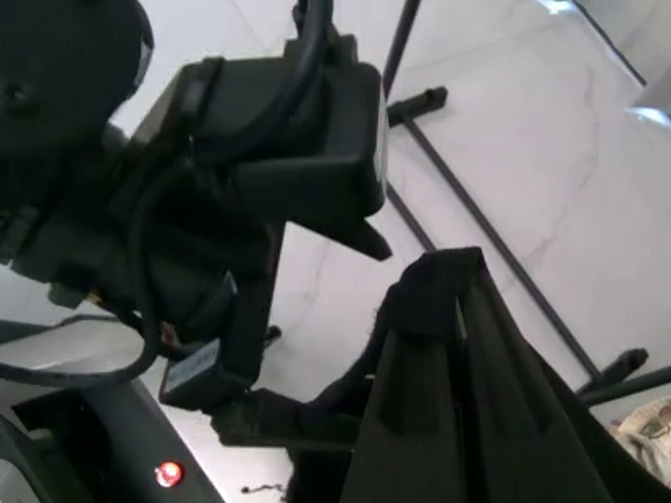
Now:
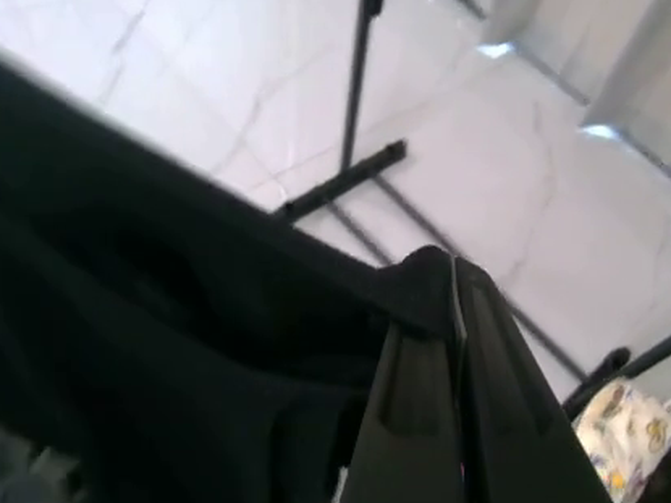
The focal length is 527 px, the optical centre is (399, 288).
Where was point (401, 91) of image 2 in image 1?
[450, 34]
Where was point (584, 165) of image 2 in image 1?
[630, 149]
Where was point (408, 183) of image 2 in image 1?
[442, 136]
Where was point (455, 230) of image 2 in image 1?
[485, 196]
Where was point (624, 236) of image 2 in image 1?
[659, 232]
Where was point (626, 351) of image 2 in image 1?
[644, 353]
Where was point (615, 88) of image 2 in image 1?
out of view
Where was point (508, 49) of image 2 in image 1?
[569, 6]
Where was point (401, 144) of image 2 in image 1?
[442, 92]
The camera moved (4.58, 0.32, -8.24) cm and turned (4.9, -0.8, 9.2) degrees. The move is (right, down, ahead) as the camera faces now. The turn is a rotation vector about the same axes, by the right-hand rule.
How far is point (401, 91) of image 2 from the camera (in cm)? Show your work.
Match in image 1: (450, 34)
Lens distortion: small
With the camera's turn undone = (450, 34) rotated by (-4.9, 0.8, -9.2) degrees = (419, 82)
Disparity in x = 419 - 401 = 18 px
Pixels from centre = 419 - 399 = 20 px
Depth = (focal length × move right - pixels from centre × move ahead) / disparity = (527 × 4.58 - 20 × (-8.24)) / 18 = (2413.66 - (-164.8)) / 18 = 2578.46 / 18 = 143.2 cm
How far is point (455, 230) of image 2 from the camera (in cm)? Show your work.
Match in image 1: (485, 196)
Lens distortion: small
With the camera's turn undone = (485, 196) rotated by (-4.9, 0.8, -9.2) degrees = (479, 229)
Disparity in x = 479 - 455 = 24 px
Pixels from centre = 479 - 399 = 80 px
Depth = (focal length × move right - pixels from centre × move ahead) / disparity = (527 × 4.58 - 80 × (-8.24)) / 24 = (2413.66 - (-659.2)) / 24 = 3072.86 / 24 = 128.0 cm
